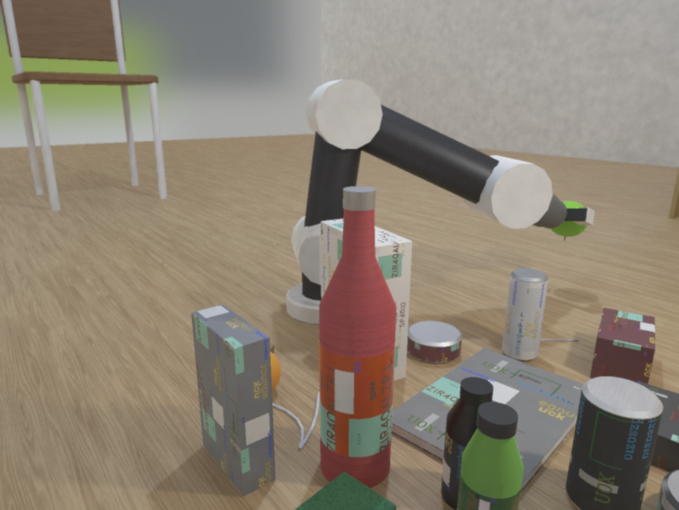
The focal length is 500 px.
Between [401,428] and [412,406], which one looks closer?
[401,428]

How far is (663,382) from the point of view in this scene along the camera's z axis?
711mm

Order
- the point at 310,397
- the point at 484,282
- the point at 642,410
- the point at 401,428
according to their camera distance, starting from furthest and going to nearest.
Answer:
the point at 484,282
the point at 310,397
the point at 401,428
the point at 642,410

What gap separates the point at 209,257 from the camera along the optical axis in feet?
4.113

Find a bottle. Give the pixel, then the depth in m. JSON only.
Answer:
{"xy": [491, 461], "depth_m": 0.383}

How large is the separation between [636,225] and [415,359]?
1193 mm

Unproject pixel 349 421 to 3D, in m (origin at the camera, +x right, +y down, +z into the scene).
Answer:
(0.009, 0.161, 0.489)

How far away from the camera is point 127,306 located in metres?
0.960

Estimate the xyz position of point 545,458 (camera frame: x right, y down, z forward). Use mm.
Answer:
(226, 223, 552)

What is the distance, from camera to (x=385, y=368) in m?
0.483

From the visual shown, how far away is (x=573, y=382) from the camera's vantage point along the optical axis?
0.682 metres

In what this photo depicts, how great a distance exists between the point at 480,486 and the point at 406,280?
1.047 ft

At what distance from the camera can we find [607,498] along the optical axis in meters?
0.463

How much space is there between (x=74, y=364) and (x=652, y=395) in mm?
742

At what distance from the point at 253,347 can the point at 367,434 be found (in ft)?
0.472

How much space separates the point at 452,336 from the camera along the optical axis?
30.22 inches

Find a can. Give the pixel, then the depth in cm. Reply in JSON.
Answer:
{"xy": [524, 314], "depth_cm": 73.9}

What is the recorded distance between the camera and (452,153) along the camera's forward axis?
819 mm

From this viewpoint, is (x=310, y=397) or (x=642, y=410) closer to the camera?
(x=642, y=410)
